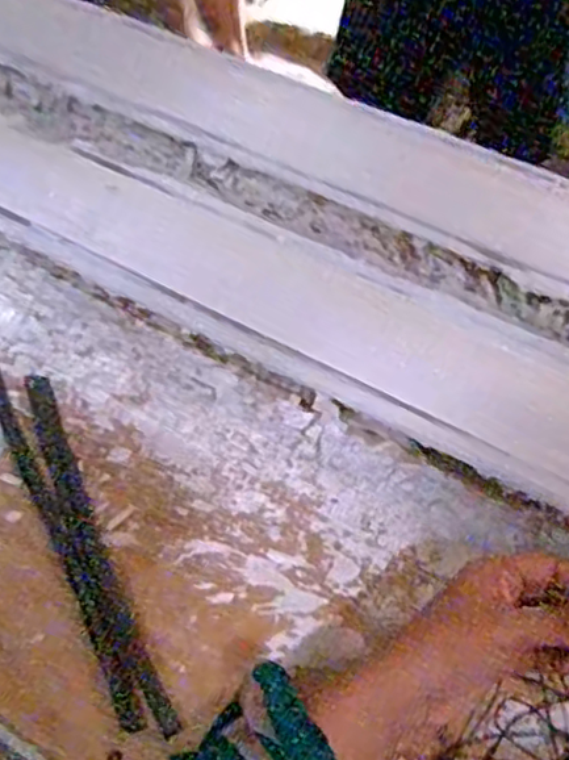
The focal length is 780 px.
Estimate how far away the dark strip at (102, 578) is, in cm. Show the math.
Endpoints: (27, 377), (166, 738)
Actual size ≈ 24.4 cm
Size in the image = √((166 − 27)² + (738 − 377)²) = 387 px
Distance = focal length × actual size / size in the image = 780 × 24.4 / 387 = 49.2 cm
